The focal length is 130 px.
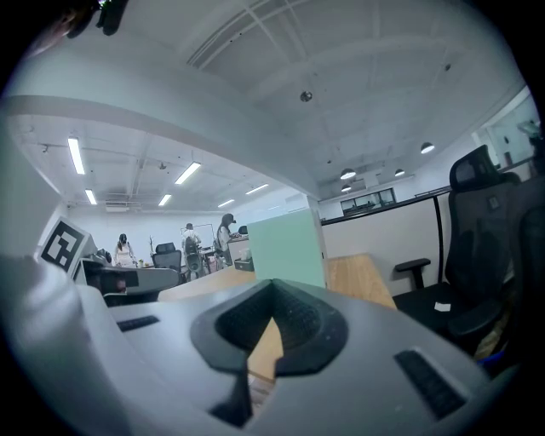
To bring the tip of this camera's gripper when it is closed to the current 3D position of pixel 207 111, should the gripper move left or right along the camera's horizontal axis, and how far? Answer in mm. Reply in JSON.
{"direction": "left", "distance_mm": 810}

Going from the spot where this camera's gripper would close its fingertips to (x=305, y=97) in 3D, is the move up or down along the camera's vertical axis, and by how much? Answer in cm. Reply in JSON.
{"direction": "up", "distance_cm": 184.2}

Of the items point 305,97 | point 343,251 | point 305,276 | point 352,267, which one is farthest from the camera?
point 305,97

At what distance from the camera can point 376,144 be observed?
357.0 centimetres

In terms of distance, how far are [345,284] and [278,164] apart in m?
2.701

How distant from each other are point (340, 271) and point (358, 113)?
12.767ft

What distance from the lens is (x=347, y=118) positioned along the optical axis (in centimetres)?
261.6

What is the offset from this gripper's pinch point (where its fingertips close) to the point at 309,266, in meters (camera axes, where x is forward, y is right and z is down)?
(0.243, 0.114, 0.096)

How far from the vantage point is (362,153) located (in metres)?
4.095

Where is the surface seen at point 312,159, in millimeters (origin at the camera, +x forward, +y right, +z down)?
(4354, 1440, -2037)

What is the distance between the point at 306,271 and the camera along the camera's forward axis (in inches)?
13.94

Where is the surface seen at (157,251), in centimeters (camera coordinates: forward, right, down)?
(167.5, -192.4, 60.3)

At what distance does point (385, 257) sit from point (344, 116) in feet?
11.741

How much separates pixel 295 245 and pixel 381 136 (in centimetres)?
534.4

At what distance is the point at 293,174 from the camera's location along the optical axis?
3435mm

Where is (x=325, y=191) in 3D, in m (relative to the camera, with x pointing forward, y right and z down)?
(5.644, 2.462, -1.130)

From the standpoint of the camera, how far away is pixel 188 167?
8.466ft

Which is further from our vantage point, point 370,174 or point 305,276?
point 370,174

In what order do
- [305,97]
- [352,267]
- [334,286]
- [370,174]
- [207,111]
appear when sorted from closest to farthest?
1. [334,286]
2. [352,267]
3. [207,111]
4. [305,97]
5. [370,174]

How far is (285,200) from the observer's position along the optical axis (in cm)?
517.1

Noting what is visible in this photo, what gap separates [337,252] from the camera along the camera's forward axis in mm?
793

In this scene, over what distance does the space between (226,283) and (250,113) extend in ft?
8.944

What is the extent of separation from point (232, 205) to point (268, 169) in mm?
3897

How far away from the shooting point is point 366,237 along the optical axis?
2.302 ft

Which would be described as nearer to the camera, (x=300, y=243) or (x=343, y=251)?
(x=300, y=243)

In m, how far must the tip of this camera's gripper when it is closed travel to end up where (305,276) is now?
0.298

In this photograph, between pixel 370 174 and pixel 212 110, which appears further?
pixel 370 174
